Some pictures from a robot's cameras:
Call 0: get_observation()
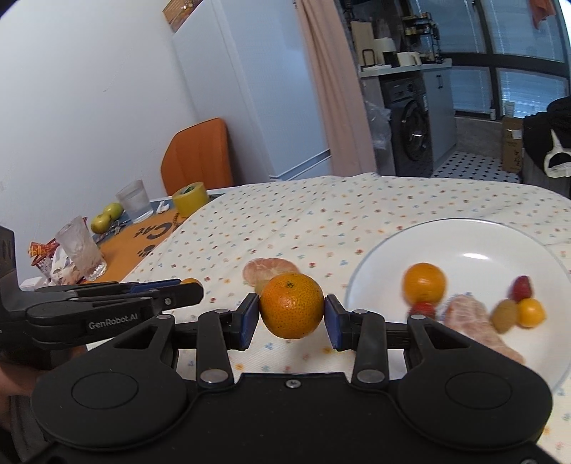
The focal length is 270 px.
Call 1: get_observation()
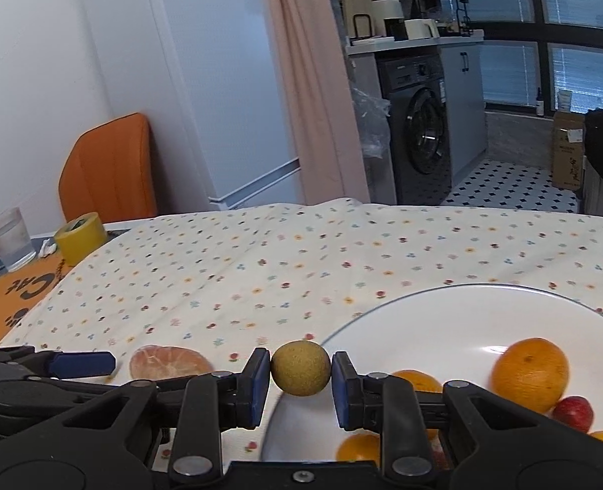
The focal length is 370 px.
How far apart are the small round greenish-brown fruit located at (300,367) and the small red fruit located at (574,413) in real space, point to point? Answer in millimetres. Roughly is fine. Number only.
137
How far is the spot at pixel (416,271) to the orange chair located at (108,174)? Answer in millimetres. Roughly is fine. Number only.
1089
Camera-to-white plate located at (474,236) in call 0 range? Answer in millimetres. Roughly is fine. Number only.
224
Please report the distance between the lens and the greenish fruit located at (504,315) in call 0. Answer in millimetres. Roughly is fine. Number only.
152
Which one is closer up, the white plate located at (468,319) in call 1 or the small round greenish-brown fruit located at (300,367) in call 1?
small round greenish-brown fruit
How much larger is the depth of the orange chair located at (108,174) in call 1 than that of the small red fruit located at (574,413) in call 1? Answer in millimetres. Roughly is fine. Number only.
948
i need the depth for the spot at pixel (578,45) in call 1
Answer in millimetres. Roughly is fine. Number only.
1614
